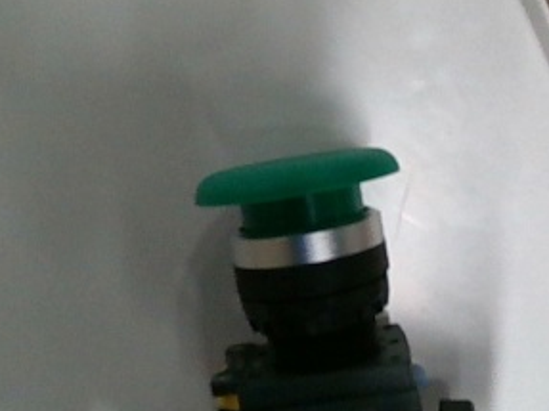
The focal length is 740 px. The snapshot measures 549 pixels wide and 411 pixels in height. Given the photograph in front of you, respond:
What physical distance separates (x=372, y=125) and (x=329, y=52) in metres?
0.019

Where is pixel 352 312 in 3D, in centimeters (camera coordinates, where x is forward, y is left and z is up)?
(13.8, -1.5, -2.0)

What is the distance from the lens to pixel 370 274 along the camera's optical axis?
0.139 meters

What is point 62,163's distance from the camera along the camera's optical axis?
0.171 metres

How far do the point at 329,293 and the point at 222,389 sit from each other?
2.8 centimetres

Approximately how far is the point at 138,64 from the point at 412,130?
0.063 m

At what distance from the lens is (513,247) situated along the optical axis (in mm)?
169

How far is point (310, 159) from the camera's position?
0.457ft

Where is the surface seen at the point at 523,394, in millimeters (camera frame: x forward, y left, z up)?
(171, -59, -45)

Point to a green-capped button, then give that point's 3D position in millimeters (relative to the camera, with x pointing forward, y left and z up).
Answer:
[297,268], at (136, -5, -11)

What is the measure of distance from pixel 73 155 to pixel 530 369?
0.115 m

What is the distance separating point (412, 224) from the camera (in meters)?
0.169

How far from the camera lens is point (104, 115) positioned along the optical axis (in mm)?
170

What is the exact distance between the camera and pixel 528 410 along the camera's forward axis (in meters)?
0.171

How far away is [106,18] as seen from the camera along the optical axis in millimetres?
169
